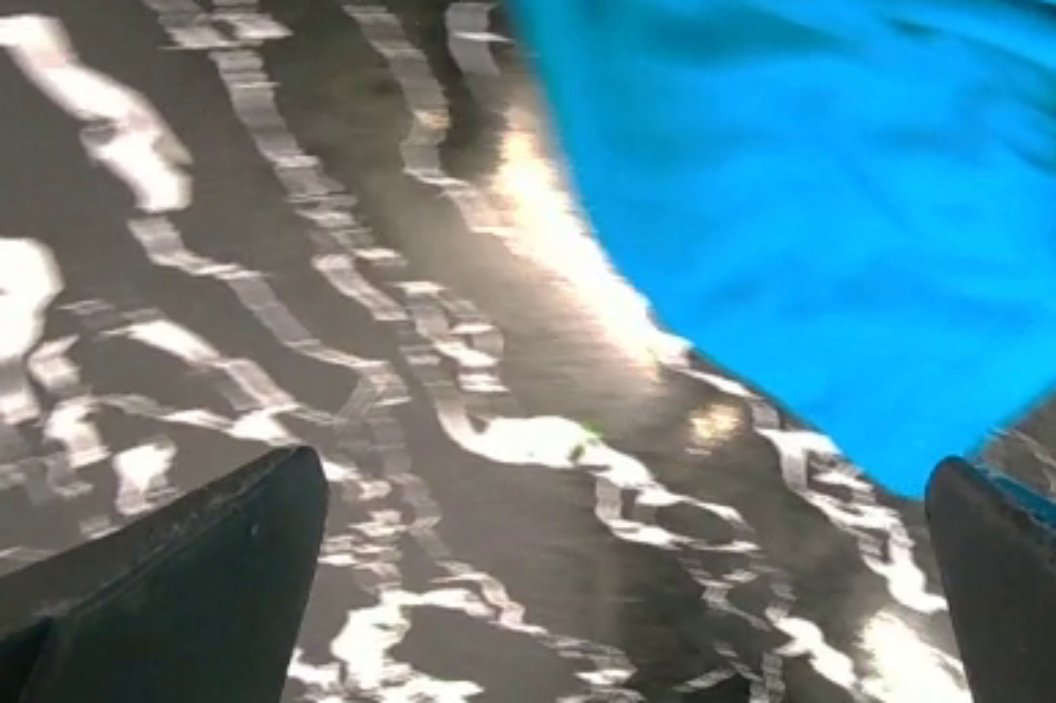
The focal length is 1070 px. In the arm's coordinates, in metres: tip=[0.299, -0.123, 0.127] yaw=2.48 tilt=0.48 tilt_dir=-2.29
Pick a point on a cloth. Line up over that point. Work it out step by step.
Cloth: pixel (978, 23)
Spot straight below the gripper: (616, 248)
Error right in the picture ≈ 0.074 m
Error up in the picture ≈ 0.054 m
Picture right, in the arm's axes = (cos(yaw), sin(yaw)) = (cos(2.48), sin(2.48)) = (-0.789, 0.614)
Picture up, in the arm's axes = (-sin(yaw), cos(yaw)) = (-0.614, -0.789)
Move = error right × picture right + error up × picture up = 0.074 × (-0.789, 0.614) + 0.054 × (-0.614, -0.789) = (-0.092, 0.003) m
New position = tip + move = (0.299, -0.123) + (-0.092, 0.003) = (0.207, -0.120) m
Distance to move = √((-0.092)² + 0.003²) = 0.092 m
Already lined up (within 0.02 m)? 0.092 ≥ 0.02, so no
